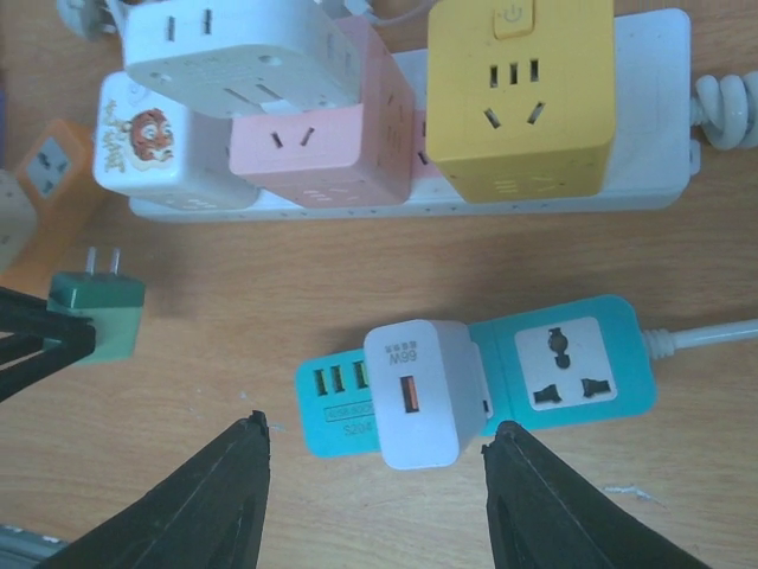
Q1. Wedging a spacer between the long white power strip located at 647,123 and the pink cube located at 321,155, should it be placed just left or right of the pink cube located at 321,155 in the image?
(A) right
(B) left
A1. (A) right

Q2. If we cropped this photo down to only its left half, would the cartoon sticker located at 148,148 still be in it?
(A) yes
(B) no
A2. (A) yes

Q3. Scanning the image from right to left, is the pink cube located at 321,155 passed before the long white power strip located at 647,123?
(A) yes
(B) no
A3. (B) no

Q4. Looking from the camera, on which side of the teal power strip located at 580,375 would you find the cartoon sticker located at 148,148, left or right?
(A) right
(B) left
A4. (B) left

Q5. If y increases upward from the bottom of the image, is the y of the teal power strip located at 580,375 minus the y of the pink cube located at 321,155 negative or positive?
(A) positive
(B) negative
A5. (B) negative

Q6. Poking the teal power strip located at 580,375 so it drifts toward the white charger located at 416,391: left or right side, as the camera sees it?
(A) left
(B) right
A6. (B) right

